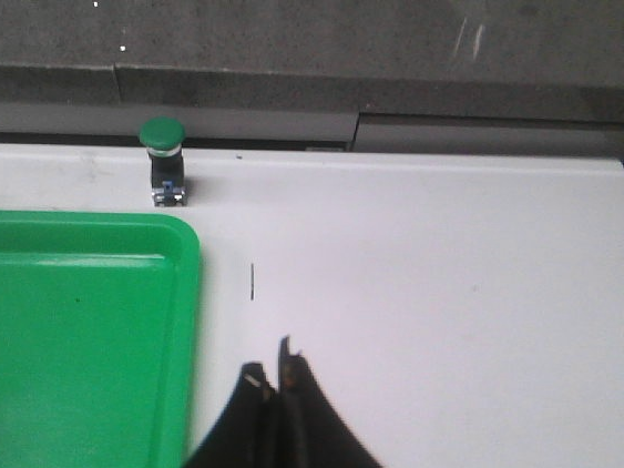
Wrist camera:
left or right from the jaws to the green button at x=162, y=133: left
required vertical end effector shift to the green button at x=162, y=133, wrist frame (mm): 5 up
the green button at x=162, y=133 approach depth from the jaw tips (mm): 359
